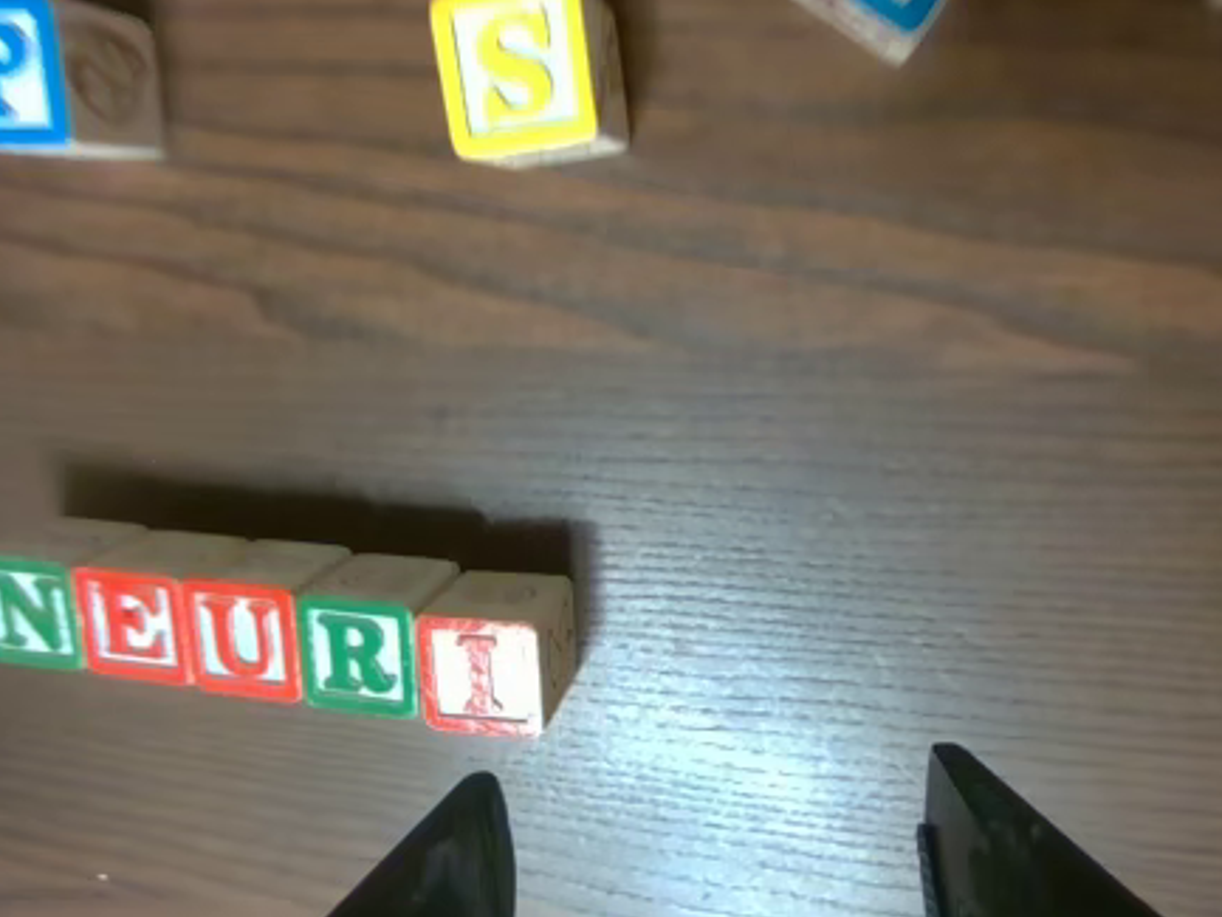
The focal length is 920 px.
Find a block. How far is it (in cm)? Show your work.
Location: (523, 49)
Endpoints: (443, 88), (620, 64)
Apparent size = √((620 − 443)² + (88 − 64)²) = 179 px
True size ≈ 3.6 cm
Distance from the camera = focal length × true size / apparent size = 920 × 3.6 / 179 = 18.5 cm
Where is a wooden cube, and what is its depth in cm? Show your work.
Location: (492, 633)
Endpoints: (498, 574), (498, 735)
Apparent size = 735 − 574 = 161 px
True size ≈ 3.9 cm
Distance from the camera = focal length × true size / apparent size = 920 × 3.9 / 161 = 22.3 cm
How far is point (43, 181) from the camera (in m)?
0.229
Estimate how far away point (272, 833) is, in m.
0.276
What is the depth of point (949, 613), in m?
0.221
